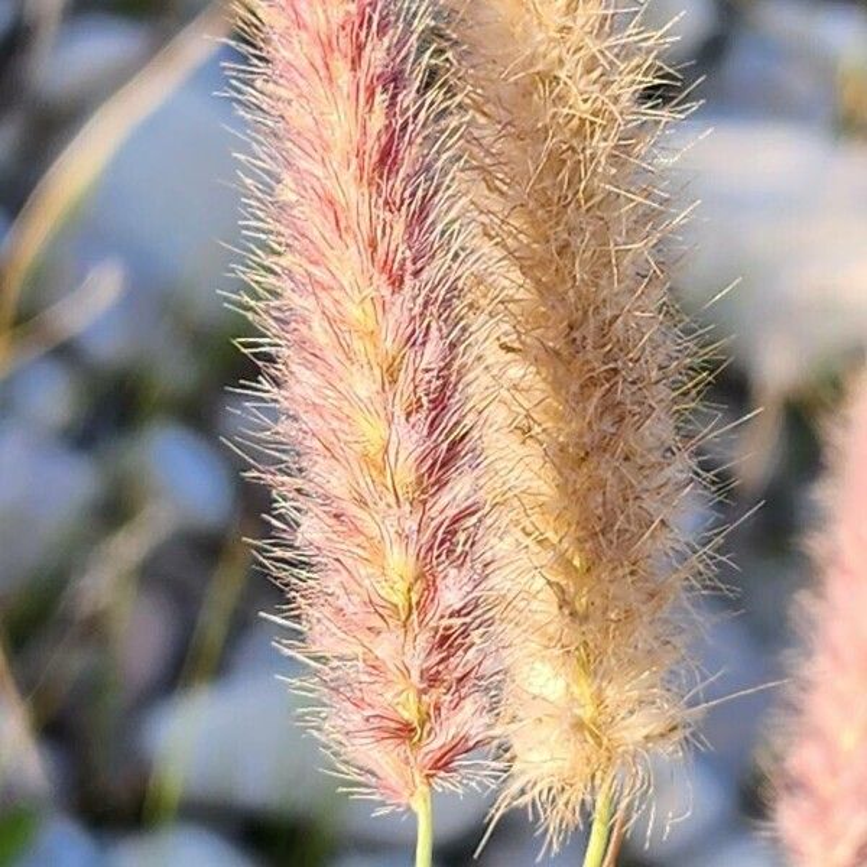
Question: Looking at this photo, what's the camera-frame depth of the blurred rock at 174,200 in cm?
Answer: about 43.1 cm

